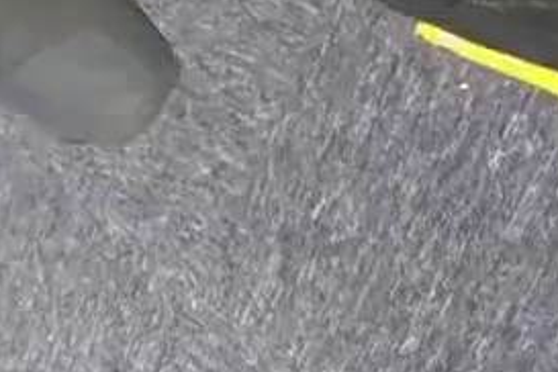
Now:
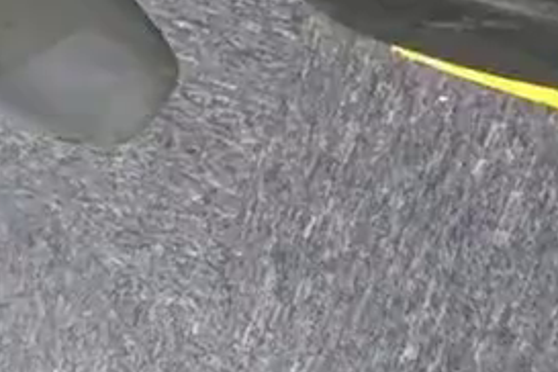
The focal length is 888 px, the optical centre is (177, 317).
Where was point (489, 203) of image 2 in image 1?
[504, 196]
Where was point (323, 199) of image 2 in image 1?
[334, 181]
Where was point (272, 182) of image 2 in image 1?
[283, 161]
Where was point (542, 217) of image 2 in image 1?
[557, 215]
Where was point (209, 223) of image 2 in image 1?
[216, 198]
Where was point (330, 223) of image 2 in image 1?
[339, 206]
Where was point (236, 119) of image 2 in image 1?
[250, 93]
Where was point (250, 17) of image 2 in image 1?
out of view
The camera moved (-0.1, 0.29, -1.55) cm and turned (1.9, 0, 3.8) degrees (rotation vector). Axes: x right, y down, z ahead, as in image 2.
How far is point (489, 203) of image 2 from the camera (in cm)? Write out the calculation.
In image 1: (504, 196)
Lens distortion: small
Corrected for the turn = (504, 196) rotated by (-1.9, 0, -3.8) degrees = (495, 205)
Shift in x = 495 − 489 = 6 px, too small to triangulate
Depth by eye ≈ 73.4 cm
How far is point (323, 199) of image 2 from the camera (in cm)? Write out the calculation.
In image 1: (334, 181)
Lens distortion: small
Corrected for the turn = (334, 181) rotated by (-1.9, 0, -3.8) degrees = (325, 201)
Shift in x = 325 − 323 = 2 px, too small to triangulate
Depth by eye ≈ 83.2 cm
